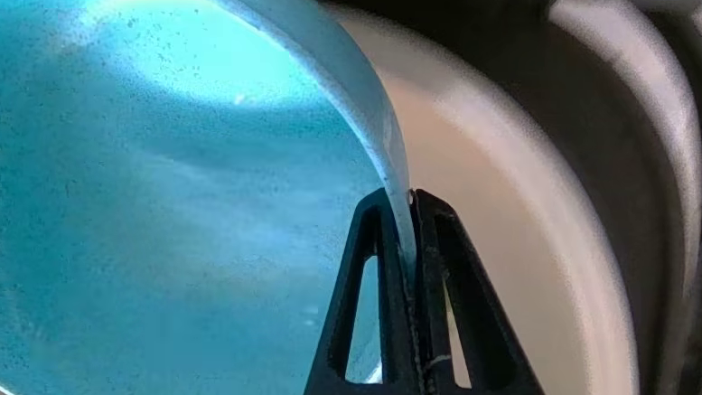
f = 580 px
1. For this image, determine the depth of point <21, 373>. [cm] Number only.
15
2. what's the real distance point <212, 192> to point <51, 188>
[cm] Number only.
5
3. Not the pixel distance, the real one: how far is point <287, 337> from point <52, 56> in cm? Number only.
10
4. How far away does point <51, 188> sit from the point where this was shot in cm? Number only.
17
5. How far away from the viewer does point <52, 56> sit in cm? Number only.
15
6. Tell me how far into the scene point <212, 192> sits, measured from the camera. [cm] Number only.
18
